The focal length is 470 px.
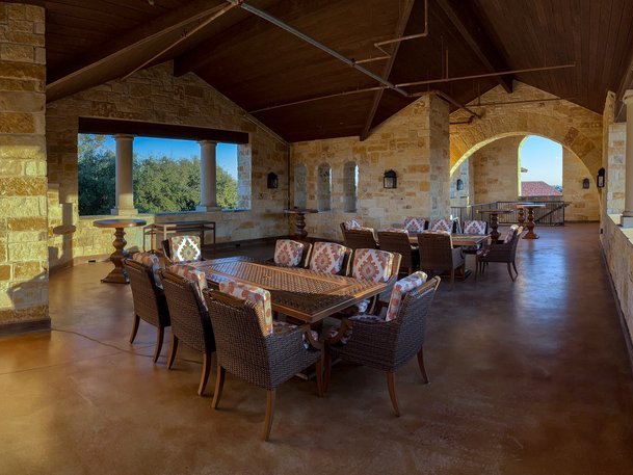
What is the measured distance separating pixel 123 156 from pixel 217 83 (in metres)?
2.61

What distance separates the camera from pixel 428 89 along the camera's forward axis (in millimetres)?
9696

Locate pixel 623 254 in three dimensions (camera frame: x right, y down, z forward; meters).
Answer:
(2.98, 0.16, 4.67)

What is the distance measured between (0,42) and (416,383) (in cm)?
460

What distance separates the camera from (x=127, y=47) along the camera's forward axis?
577cm

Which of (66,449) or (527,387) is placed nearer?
(66,449)

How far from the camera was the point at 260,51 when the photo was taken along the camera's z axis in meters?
8.45

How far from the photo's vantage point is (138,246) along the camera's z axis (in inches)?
384

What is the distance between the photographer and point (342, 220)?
1176 centimetres

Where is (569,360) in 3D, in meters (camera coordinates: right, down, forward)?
(1.97, 0.96, 3.74)

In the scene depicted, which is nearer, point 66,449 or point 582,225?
point 66,449

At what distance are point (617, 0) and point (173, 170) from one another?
14.2m

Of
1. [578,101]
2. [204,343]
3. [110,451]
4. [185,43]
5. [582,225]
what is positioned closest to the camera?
[110,451]

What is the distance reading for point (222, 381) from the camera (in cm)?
294

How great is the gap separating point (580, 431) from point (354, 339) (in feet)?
4.37

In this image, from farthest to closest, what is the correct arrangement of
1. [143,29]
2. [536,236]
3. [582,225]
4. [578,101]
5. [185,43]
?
[582,225] → [536,236] → [578,101] → [185,43] → [143,29]

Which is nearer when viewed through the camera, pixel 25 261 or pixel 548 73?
pixel 25 261

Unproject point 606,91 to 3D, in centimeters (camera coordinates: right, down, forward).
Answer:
(504, -253, 835)

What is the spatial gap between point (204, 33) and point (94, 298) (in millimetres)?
4848

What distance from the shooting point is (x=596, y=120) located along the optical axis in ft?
35.7

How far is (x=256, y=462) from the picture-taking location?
2.34 meters

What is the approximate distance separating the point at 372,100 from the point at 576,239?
6418mm

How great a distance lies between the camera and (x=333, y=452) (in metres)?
2.43
